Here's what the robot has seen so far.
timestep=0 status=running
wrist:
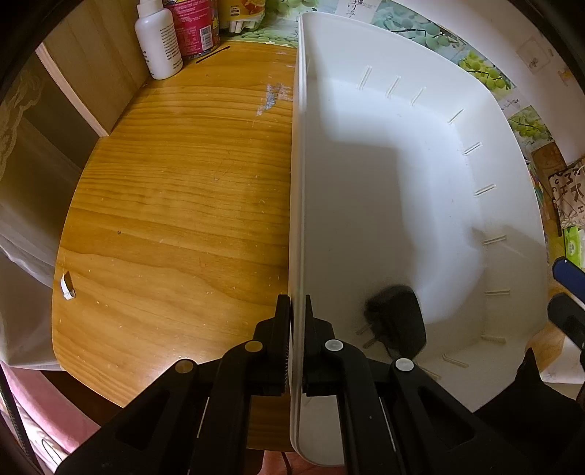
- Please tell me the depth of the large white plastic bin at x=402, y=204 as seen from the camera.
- About 18.6 centimeters from the camera.
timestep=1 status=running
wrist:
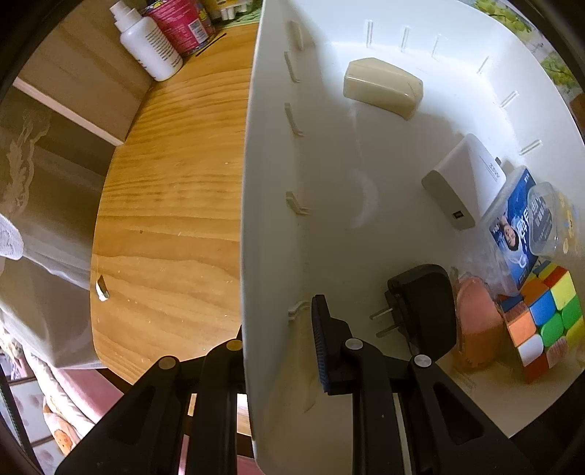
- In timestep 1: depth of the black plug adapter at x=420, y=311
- 10.7 centimeters from the camera.
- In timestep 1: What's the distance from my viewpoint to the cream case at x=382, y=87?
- 12.3 centimeters.
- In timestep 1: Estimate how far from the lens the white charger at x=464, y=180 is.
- Maybe 10.7 centimeters.
